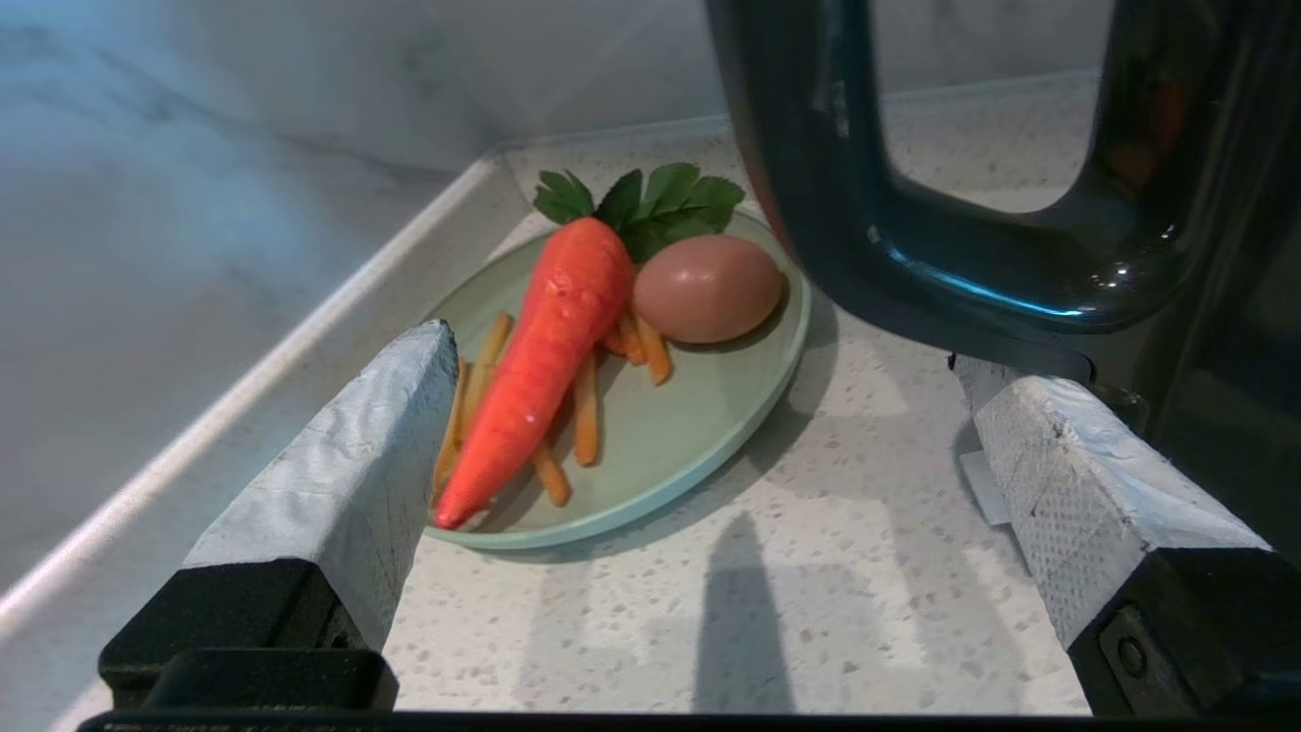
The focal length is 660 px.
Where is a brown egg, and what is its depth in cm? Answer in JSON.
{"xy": [707, 288], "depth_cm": 26.5}
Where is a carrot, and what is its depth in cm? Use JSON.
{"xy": [549, 346], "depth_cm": 26.5}
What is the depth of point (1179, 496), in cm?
8.3
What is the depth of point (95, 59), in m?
0.260
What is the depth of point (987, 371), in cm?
11.7
